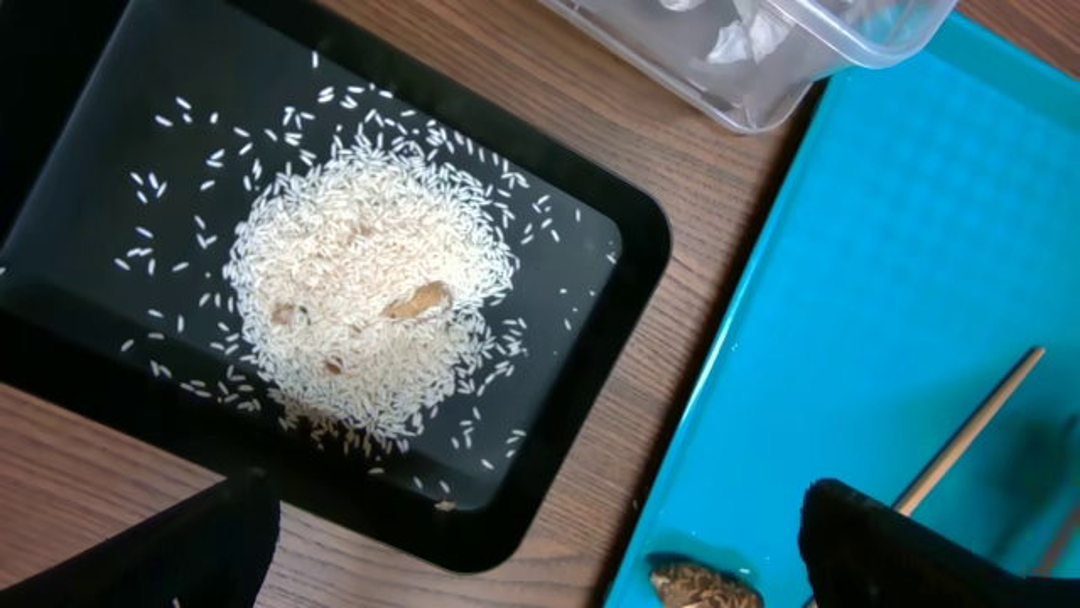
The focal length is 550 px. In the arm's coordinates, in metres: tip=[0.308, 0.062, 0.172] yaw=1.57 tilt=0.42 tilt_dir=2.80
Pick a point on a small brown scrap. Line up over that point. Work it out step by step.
Small brown scrap: at (429, 296)
Where the gripper would land: (485, 353)
Gap right in the image ≈ -0.027 m
Gap up in the image ≈ 0.028 m
Image right, in the arm's axes = (cos(yaw), sin(yaw)) = (cos(1.57), sin(1.57)) = (0.001, 1.000)
Image up, in the arm's axes = (-sin(yaw), cos(yaw)) = (-1.000, 0.001)
Move = gap right * image right + gap up * image up = -0.027 * (0.001, 1.000) + 0.028 * (-1.000, 0.001) = (-0.028, -0.027) m
New position = tip + move = (0.308, 0.062) + (-0.028, -0.027) = (0.280, 0.035) m
Length of the move = sqrt((-0.028)^2 + (-0.027)^2) = 0.039 m
Lined up before the move (within 0.02 m)? 0.039 >= 0.02, so no
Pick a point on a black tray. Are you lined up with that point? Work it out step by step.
Black tray: at (98, 66)
Where the gripper would land: (485, 353)
Gap right in the image ≈ -0.168 m
Gap up in the image ≈ 0.127 m
Image right, in the arm's axes = (cos(yaw), sin(yaw)) = (cos(1.57), sin(1.57)) = (0.001, 1.000)
Image up, in the arm's axes = (-sin(yaw), cos(yaw)) = (-1.000, 0.001)
Move = gap right * image right + gap up * image up = -0.168 * (0.001, 1.000) + 0.127 * (-1.000, 0.001) = (-0.127, -0.168) m
New position = tip + move = (0.308, 0.062) + (-0.127, -0.168) = (0.181, -0.106) m
Length of the move = sqrt((-0.127)^2 + (-0.168)^2) = 0.211 m
Lined up (within 0.02 m)? 0.211 >= 0.02, so no
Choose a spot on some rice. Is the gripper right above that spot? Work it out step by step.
Rice: at (373, 228)
Where the gripper would land: (485, 353)
Gap right in the image ≈ -0.052 m
Gap up in the image ≈ 0.059 m
Image right, in the arm's axes = (cos(yaw), sin(yaw)) = (cos(1.57), sin(1.57)) = (0.001, 1.000)
Image up, in the arm's axes = (-sin(yaw), cos(yaw)) = (-1.000, 0.001)
Move = gap right * image right + gap up * image up = -0.052 * (0.001, 1.000) + 0.059 * (-1.000, 0.001) = (-0.059, -0.052) m
New position = tip + move = (0.308, 0.062) + (-0.059, -0.052) = (0.249, 0.010) m
Length of the move = sqrt((-0.059)^2 + (-0.052)^2) = 0.079 m
Lined up (within 0.02 m)? 0.079 >= 0.02, so no
